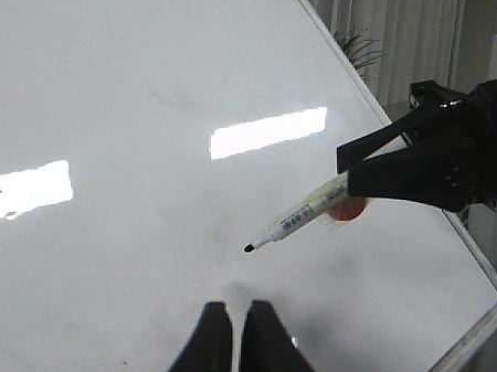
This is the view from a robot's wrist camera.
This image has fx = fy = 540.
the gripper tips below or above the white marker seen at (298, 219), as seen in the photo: Below.
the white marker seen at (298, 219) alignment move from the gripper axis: Right 0.043 m and down 0.077 m.
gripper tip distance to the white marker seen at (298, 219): 0.252 m.
